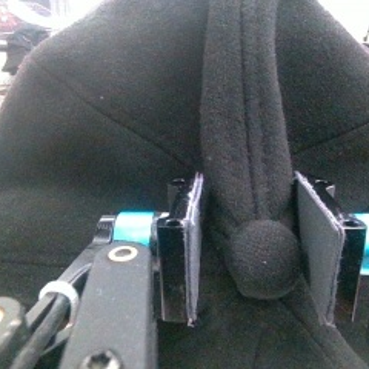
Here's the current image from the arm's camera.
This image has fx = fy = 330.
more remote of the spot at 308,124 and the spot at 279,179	spot at 308,124
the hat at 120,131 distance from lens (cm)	16.0
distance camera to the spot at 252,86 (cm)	12.4
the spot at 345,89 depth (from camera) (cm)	15.4
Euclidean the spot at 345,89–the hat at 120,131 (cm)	10.9
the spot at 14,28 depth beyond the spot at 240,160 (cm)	144.5
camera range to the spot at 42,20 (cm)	163.0
